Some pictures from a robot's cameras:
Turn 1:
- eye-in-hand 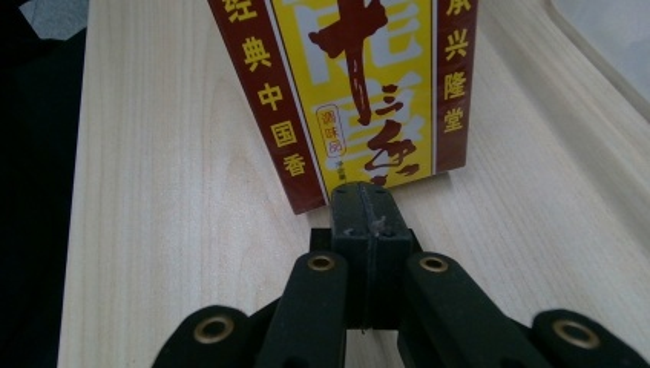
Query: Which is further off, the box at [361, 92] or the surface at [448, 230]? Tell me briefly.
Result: Looks like the surface at [448, 230].
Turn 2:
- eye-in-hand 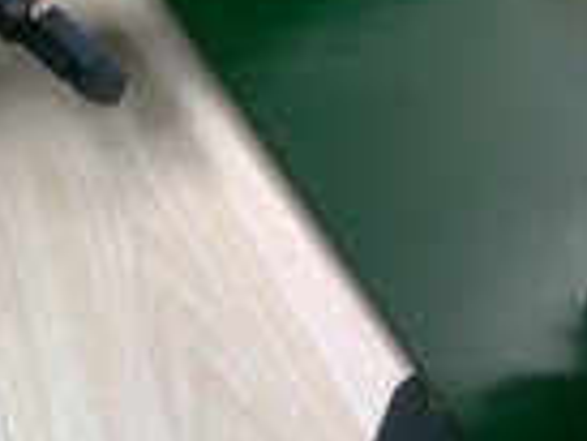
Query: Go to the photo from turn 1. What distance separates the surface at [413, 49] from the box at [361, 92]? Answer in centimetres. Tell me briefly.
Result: Roughly 1.7 centimeters in a straight line.
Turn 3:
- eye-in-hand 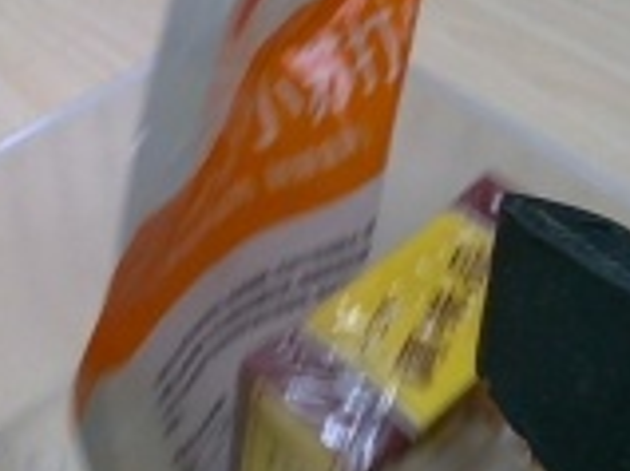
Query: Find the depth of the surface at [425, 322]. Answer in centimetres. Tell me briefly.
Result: Depth: 13.1 centimeters.
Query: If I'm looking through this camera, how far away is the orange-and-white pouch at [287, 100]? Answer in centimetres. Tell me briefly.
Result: About 14.7 centimeters.
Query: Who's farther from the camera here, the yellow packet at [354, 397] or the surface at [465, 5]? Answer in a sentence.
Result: My answer is the surface at [465, 5].
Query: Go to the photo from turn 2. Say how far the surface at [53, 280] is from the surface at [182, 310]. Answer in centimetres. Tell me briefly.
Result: 5.9 centimeters
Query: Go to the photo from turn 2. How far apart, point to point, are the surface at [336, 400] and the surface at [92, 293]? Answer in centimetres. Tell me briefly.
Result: About 11.4 centimeters.
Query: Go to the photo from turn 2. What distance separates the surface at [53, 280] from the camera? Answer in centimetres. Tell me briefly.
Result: Around 37.7 centimeters.
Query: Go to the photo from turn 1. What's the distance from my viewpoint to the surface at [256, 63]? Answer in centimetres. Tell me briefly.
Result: Estimated at 7.9 centimeters.
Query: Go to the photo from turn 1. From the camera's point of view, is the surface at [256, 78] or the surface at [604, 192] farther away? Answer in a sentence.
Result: The surface at [604, 192], it's more distant.
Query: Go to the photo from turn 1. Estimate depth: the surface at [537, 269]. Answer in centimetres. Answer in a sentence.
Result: The depth is 10.2 centimeters.
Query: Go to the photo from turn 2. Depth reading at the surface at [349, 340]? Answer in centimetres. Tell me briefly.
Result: Close to 31.5 centimeters.
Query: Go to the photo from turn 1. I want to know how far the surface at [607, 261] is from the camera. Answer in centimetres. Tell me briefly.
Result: Depth: 10.0 centimeters.
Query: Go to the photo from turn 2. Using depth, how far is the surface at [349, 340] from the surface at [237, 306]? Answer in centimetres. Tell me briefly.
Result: About 4.6 centimeters, straight-line.
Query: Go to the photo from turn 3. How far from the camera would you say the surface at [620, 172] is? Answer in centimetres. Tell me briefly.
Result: 34.9 centimeters.
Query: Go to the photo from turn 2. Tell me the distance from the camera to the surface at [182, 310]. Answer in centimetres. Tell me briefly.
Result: 34.7 centimeters, roughly.
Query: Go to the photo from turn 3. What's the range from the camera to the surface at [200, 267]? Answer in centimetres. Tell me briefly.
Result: Maybe 14.1 centimeters.
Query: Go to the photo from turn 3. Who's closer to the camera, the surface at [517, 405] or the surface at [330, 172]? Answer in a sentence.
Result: Pretty sure it's the surface at [517, 405].
